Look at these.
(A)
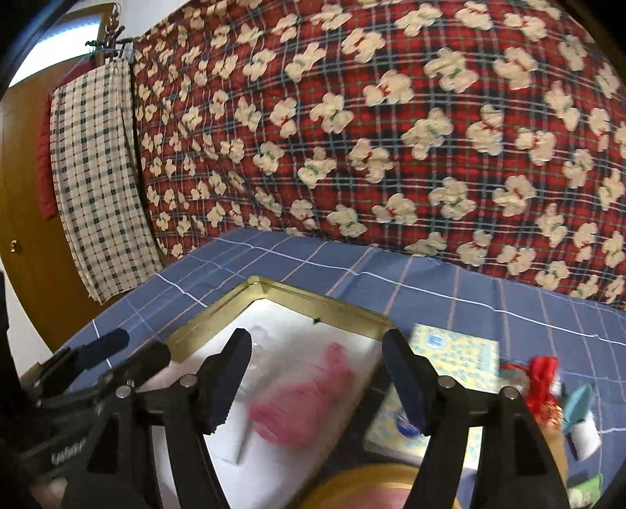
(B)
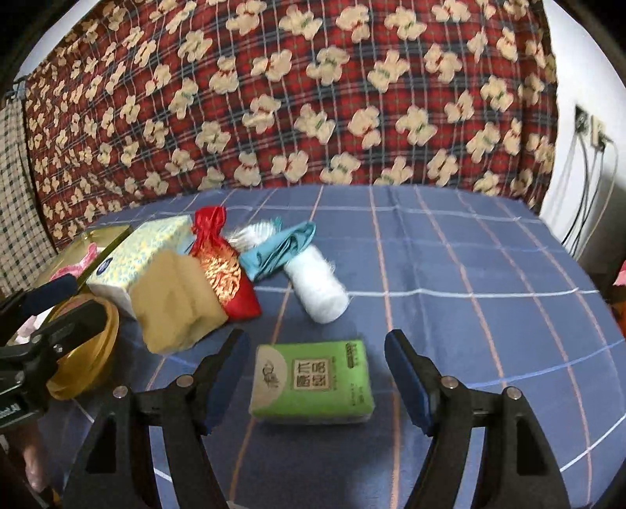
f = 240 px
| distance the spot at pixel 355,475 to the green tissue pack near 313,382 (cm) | 6.3 |
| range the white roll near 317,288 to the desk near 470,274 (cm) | 16.5 |
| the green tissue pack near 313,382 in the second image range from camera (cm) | 12.2 |
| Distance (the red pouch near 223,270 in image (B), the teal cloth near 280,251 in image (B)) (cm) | 5.4 |
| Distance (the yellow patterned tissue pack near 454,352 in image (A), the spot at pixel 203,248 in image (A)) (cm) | 53.5 |
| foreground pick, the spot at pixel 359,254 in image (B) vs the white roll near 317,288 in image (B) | white roll near 317,288 in image (B) |
